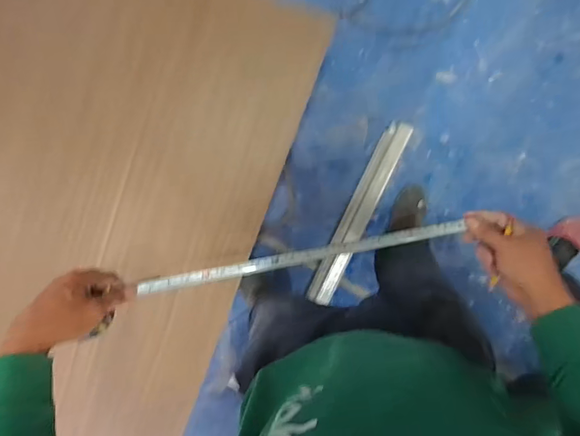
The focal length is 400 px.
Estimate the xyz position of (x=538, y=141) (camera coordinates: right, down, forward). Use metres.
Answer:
(0.845, -0.259, 1.365)

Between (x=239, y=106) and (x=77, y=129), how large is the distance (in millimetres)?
360

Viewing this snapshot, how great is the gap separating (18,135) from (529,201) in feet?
4.983

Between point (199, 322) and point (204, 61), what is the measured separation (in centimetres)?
57.0

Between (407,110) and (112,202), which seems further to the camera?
(407,110)

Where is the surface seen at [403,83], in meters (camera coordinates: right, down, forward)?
(0.384, -0.453, 1.353)

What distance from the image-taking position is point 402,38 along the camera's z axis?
1.345 metres

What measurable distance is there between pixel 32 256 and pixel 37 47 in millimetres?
459

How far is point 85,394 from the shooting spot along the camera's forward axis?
36.56 inches

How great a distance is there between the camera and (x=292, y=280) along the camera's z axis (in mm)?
1478

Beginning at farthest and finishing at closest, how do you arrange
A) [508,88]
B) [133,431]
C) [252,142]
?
[508,88] > [133,431] > [252,142]

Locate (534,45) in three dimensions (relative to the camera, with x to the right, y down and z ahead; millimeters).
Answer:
(794, -560, 1299)

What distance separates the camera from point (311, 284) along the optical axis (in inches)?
58.57

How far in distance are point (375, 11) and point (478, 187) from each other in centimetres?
68.9

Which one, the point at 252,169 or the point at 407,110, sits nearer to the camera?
the point at 252,169

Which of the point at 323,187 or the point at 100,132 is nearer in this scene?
the point at 100,132

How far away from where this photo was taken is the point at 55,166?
877 mm

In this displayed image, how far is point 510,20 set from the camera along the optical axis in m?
1.295

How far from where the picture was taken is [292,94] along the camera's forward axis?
80.4 cm

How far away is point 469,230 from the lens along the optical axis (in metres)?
0.587

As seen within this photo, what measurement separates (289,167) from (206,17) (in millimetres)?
692

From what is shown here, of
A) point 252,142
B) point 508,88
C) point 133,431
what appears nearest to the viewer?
point 252,142

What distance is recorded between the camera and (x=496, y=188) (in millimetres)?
1378
